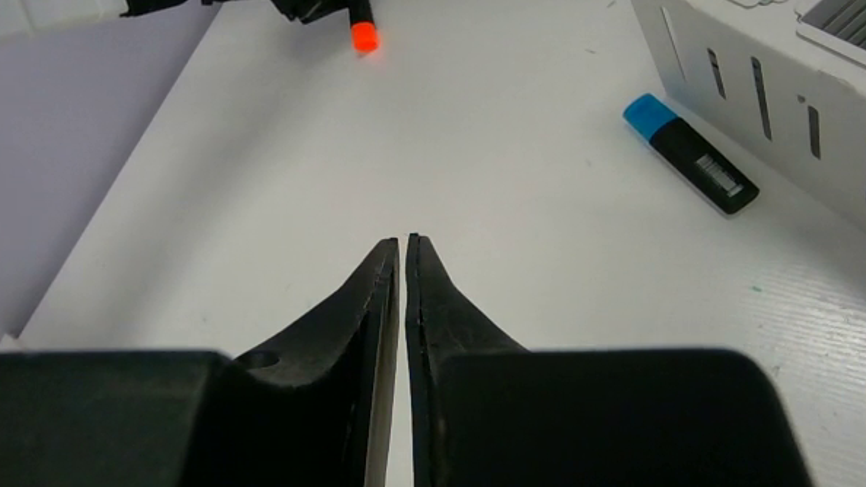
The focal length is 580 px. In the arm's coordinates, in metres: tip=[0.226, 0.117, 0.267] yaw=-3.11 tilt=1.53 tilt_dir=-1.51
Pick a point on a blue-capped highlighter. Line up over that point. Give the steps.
Blue-capped highlighter: pixel (669, 133)
Spot straight below the gripper: (640, 436)
Offset right in the picture ≈ 0.065 m
Offset up in the picture ≈ 0.174 m
Picture right, in the arm's axes = (cos(yaw), sin(yaw)) = (cos(-3.11), sin(-3.11)) = (-1.000, -0.032)
Picture up, in the arm's axes = (-sin(yaw), cos(yaw)) = (0.032, -1.000)
Move = offset right × picture right + offset up × picture up = 0.065 × (-1.000, -0.032) + 0.174 × (0.032, -1.000) = (-0.059, -0.176) m
Goal = tip + move = (0.226, 0.117) + (-0.059, -0.176) = (0.167, -0.059) m
Length of the move = √((-0.059)² + (-0.176)²) = 0.186 m
Already lined up (within 0.02 m)? 0.186 ≥ 0.02, so no
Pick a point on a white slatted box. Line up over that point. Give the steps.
White slatted box: pixel (736, 2)
Spot straight below the gripper: (640, 436)
Offset right in the picture ≈ 0.113 m
Offset up in the picture ≈ 0.151 m
Picture right, in the arm's axes = (cos(yaw), sin(yaw)) = (cos(-3.11), sin(-3.11)) = (-1.000, -0.032)
Picture up, in the arm's axes = (-sin(yaw), cos(yaw)) = (0.032, -1.000)
Move = offset right × picture right + offset up × picture up = 0.113 × (-1.000, -0.032) + 0.151 × (0.032, -1.000) = (-0.108, -0.155) m
Goal = tip + move = (0.226, 0.117) + (-0.108, -0.155) = (0.118, -0.038) m
Length of the move = √((-0.108)² + (-0.155)²) = 0.189 m
Already lined up (within 0.02 m)? 0.189 ≥ 0.02, so no
